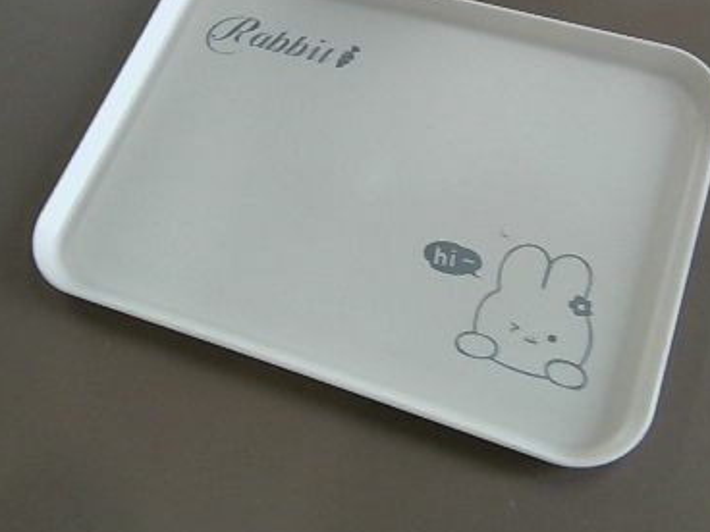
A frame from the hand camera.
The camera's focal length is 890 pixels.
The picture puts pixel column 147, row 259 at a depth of 0.45 m.
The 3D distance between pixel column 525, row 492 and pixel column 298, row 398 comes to 0.11 m.
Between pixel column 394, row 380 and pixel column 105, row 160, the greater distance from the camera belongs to pixel column 105, row 160.
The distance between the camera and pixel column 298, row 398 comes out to 0.41 m.
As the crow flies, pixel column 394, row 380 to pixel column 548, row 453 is 0.08 m.
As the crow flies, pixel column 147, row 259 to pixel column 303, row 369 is 0.10 m.
